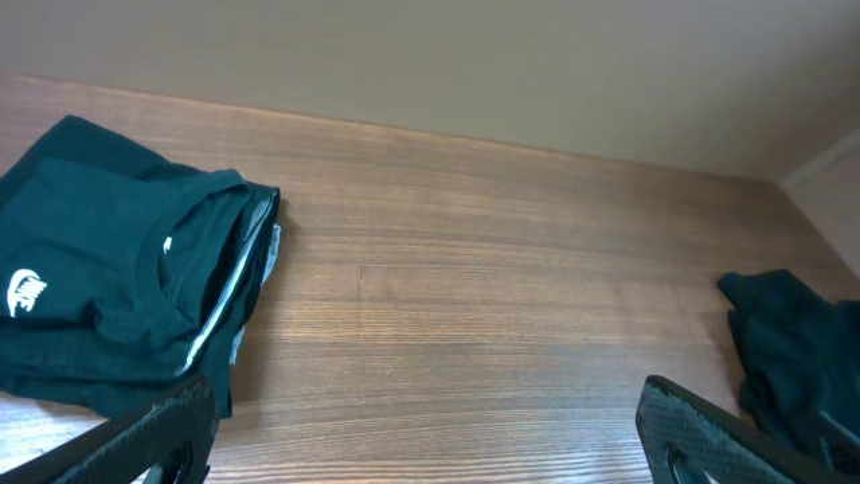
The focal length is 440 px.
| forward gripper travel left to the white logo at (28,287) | 0.215 meters |
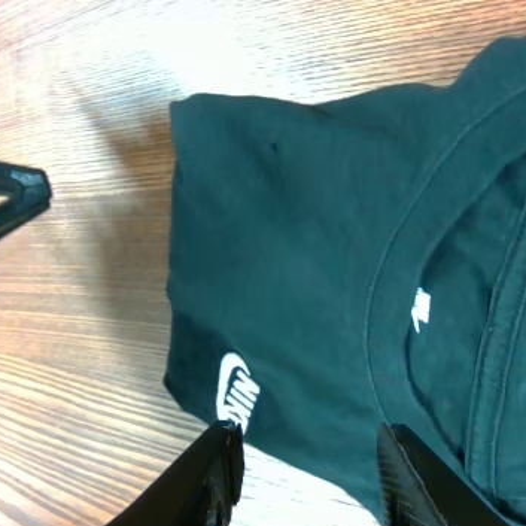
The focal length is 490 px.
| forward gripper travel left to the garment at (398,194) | 0.120 meters |
